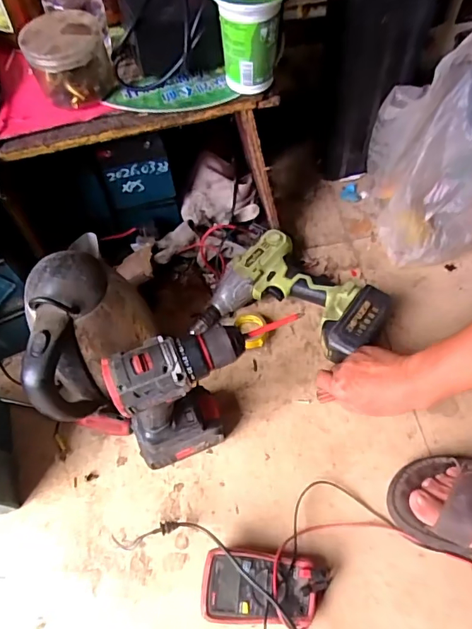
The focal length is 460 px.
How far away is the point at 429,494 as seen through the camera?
555 millimetres

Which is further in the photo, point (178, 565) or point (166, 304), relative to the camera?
point (166, 304)

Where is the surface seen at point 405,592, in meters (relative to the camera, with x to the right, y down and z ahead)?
(0.208, 0.341, 0.542)

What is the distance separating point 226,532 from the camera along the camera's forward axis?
1.902ft

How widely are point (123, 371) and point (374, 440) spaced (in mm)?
383

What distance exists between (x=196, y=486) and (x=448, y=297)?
0.50m

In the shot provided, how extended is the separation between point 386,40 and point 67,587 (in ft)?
2.77

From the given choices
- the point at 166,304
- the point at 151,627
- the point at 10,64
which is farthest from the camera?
the point at 166,304

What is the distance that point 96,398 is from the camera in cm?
62.0

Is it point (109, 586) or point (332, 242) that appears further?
point (332, 242)

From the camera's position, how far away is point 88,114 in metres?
0.55

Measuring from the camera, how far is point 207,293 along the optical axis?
76.3 cm

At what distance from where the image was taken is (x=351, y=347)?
2.043 feet

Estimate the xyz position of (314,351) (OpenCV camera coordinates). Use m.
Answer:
(0.121, 0.058, 0.702)

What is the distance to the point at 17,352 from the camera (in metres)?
0.73

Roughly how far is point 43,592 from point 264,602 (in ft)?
0.91

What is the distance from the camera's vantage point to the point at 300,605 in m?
0.51

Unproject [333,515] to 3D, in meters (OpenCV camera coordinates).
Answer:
(0.127, 0.261, 0.582)

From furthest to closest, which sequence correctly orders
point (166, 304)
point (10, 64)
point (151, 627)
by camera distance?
1. point (166, 304)
2. point (10, 64)
3. point (151, 627)

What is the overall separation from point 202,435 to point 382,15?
0.60m

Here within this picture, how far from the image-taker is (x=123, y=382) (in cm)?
42.8

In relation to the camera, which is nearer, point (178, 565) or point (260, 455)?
point (178, 565)

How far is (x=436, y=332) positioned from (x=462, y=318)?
5.3cm
